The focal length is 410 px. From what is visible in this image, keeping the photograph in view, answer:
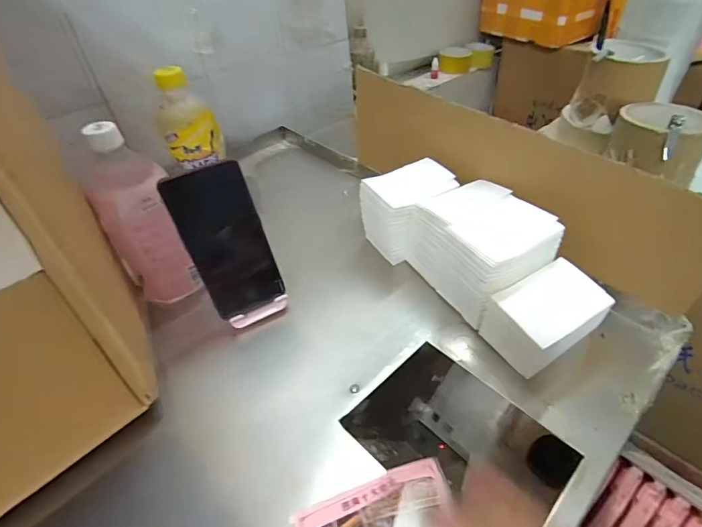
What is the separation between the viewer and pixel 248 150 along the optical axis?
2.500 feet

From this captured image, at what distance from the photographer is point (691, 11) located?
0.503 m

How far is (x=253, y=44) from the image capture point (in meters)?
0.703

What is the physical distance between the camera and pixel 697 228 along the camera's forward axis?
0.326 meters

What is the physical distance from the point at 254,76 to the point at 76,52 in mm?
256

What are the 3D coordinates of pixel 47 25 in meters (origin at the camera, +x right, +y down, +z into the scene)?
(-0.362, -0.286, 0.524)

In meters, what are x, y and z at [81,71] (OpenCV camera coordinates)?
(-0.349, -0.251, 0.565)

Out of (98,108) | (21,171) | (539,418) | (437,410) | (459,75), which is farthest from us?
(459,75)

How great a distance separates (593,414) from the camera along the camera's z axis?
353mm

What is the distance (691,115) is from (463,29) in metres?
0.835

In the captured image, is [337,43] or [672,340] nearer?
[672,340]

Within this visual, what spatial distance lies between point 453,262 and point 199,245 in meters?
0.257

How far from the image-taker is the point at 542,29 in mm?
983

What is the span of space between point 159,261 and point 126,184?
0.087m

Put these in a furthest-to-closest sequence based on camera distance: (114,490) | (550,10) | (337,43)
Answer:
(550,10) > (337,43) > (114,490)

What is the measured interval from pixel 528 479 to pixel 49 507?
46.9 cm

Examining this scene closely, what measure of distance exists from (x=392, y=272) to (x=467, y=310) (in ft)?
0.387

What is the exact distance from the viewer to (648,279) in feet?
1.285

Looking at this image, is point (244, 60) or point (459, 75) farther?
point (459, 75)

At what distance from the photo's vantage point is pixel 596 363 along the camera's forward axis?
15.93 inches

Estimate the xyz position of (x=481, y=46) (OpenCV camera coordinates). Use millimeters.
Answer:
(373, -615, 1130)

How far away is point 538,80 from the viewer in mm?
1087

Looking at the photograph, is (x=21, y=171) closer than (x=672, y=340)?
Yes
